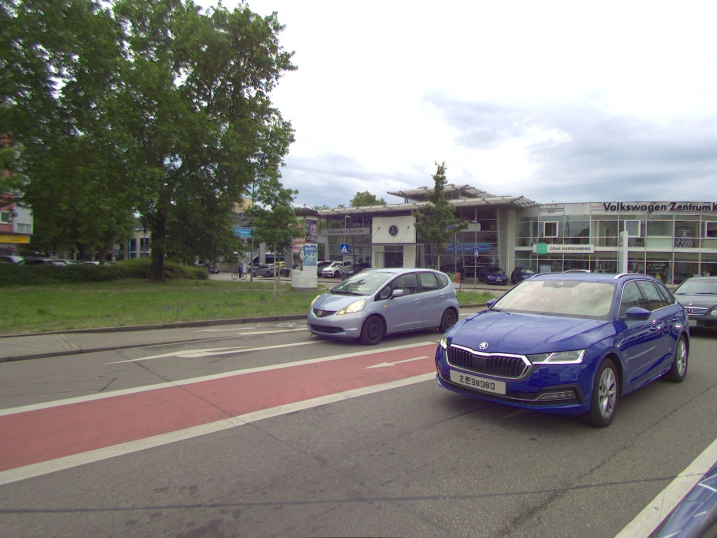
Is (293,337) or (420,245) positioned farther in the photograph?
(420,245)

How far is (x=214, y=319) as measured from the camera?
37.2 ft

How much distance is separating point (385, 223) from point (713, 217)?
29665mm

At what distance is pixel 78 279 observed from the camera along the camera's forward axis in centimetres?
2623

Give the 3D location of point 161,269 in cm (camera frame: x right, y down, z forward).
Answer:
(-1291, 4, 2909)

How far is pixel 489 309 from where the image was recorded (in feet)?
18.7

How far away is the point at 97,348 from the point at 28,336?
6.85 feet

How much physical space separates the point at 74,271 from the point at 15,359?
2246 centimetres

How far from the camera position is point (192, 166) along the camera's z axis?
26.9m

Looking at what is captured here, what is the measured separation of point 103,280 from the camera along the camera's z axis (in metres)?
28.0

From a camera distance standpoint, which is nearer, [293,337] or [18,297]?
[293,337]

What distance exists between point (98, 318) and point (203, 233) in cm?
1663

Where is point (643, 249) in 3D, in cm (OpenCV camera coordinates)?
(2493, -164, 3913)

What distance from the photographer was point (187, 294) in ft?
67.1

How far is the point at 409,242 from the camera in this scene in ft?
150

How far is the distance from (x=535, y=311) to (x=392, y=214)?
159 feet

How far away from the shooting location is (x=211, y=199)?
31.0 metres

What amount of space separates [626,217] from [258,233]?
3532 centimetres

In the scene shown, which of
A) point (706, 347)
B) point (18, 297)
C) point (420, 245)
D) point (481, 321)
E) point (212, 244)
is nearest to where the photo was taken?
point (481, 321)

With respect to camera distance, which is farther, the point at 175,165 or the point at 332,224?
the point at 332,224

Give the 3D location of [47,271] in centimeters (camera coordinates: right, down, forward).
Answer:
(-1798, 10, 2557)

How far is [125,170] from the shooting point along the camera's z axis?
76.7 feet

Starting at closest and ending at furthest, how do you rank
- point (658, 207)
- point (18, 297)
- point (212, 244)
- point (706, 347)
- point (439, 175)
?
point (706, 347) < point (18, 297) < point (439, 175) < point (212, 244) < point (658, 207)
